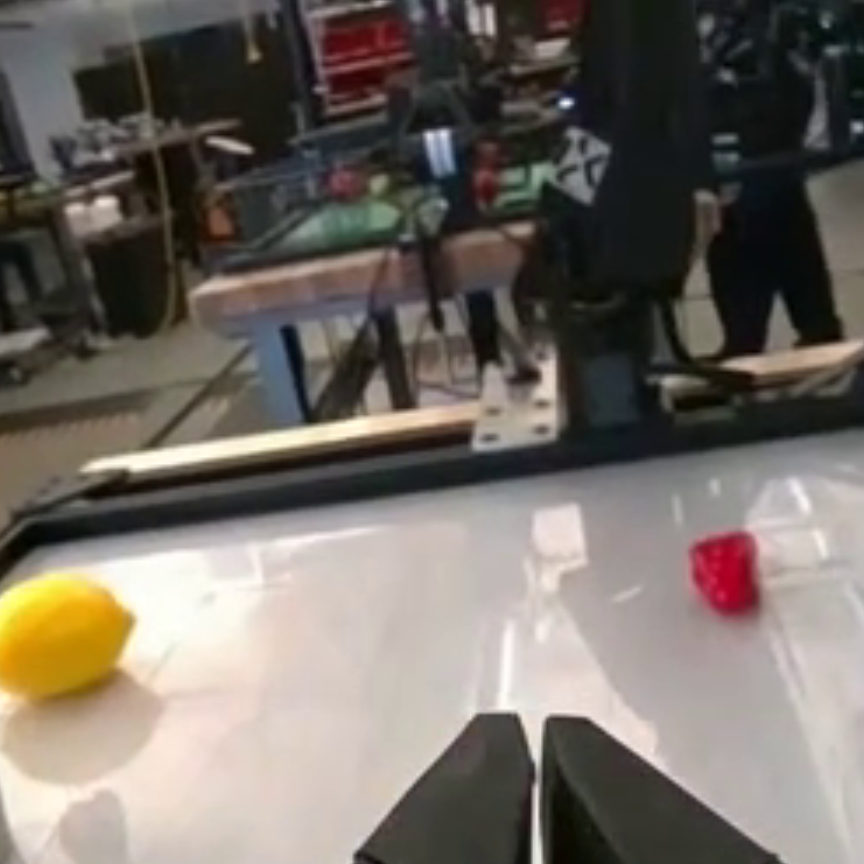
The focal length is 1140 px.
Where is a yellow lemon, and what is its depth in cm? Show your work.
Pixel: (54, 631)
Edge pixels: (0, 688), (99, 589)
Apparent size = sqrt((99 - 0)**2 + (688 - 589)**2) = 140 px
True size ~ 5.9 cm
Distance = focal length * true size / apparent size = 1140 * 5.9 / 140 = 48.0 cm
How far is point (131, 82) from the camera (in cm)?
457.0
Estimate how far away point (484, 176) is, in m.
1.76
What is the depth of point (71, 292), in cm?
489.6
